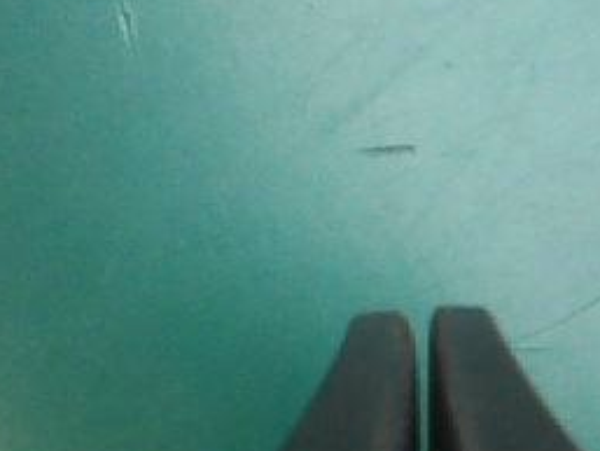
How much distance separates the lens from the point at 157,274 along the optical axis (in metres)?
0.20

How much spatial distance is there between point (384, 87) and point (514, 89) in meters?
0.02

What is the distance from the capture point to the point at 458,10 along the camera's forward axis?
0.673 feet

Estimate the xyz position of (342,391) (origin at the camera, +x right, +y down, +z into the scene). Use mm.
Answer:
(4, 14, 99)

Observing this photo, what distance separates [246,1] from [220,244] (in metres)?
0.04

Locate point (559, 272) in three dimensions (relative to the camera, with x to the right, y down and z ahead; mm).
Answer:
(46, 8, 202)

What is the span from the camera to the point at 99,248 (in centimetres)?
20.6

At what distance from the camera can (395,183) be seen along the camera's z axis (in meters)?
0.20

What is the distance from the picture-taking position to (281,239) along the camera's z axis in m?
0.20

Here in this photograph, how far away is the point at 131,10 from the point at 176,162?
0.094ft

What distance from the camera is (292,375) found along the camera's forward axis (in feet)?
0.67

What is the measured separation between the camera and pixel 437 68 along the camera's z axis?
20.5cm

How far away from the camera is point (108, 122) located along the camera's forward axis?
0.21 metres

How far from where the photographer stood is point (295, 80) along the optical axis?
0.676 feet

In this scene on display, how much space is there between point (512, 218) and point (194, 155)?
5.7 cm

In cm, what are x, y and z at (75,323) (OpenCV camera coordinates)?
(-3.8, 1.6, 20.6)

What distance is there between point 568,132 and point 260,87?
5.6cm

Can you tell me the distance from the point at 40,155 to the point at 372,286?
0.06 m
